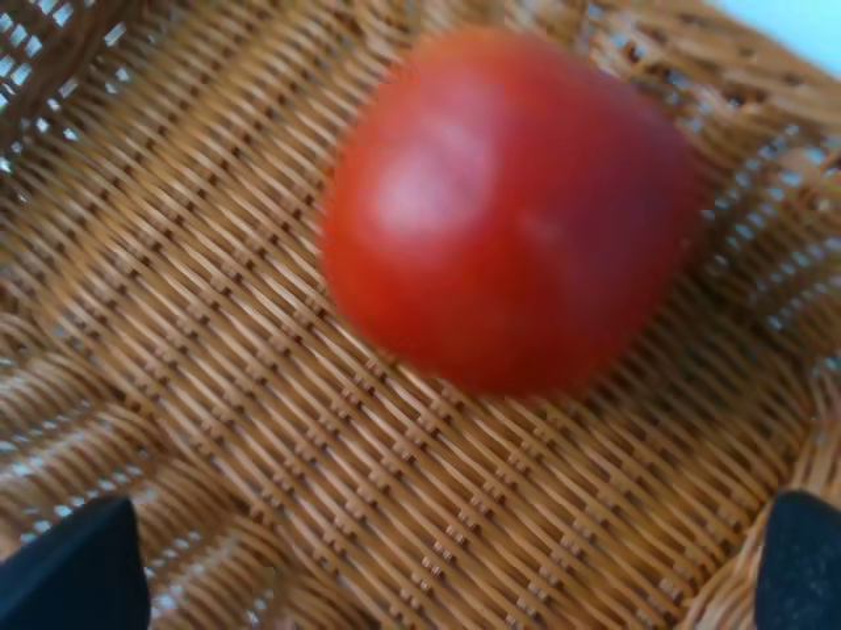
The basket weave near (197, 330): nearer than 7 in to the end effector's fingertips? Yes.
